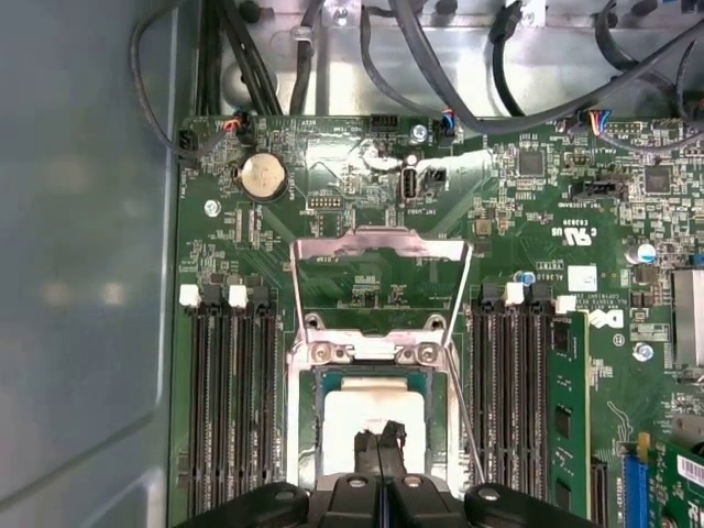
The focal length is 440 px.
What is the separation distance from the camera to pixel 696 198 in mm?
200

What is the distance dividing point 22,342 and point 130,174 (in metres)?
0.08

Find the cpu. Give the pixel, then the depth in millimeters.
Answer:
(374, 410), 187 millimeters

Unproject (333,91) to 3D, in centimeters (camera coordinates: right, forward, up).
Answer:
(-0.8, 22.0, 9.0)

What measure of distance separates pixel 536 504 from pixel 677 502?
0.12 meters

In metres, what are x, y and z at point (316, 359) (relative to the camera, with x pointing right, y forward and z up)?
(-0.015, 0.192, -0.039)

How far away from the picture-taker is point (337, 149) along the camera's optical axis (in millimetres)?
203

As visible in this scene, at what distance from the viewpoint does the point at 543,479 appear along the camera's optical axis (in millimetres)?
190

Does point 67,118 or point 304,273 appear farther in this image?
point 304,273

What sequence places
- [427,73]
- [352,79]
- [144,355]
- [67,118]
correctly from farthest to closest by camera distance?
[352,79] → [144,355] → [427,73] → [67,118]

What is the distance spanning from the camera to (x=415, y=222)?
0.20 meters

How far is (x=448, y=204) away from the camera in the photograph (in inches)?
7.92

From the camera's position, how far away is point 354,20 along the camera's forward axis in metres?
0.22

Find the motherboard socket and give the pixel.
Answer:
(374, 352)

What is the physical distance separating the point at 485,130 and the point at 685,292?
11.4cm

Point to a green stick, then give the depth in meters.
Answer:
(567, 418), 0.174 meters

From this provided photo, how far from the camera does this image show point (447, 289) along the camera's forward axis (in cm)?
19.8

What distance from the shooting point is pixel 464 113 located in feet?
0.58

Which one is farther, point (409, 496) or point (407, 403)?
point (407, 403)

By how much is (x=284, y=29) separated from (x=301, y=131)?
0.214ft
